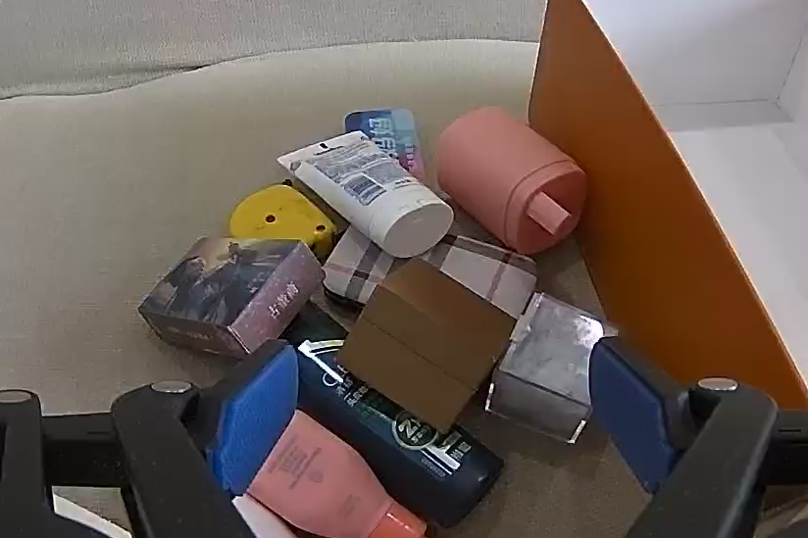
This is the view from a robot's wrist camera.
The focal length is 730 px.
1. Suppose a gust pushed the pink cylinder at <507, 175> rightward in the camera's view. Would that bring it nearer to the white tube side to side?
no
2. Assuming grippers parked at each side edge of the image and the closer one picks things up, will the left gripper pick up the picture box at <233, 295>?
yes
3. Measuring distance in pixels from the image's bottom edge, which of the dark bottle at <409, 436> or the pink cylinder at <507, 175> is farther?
the pink cylinder
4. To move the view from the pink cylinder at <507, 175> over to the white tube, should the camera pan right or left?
left
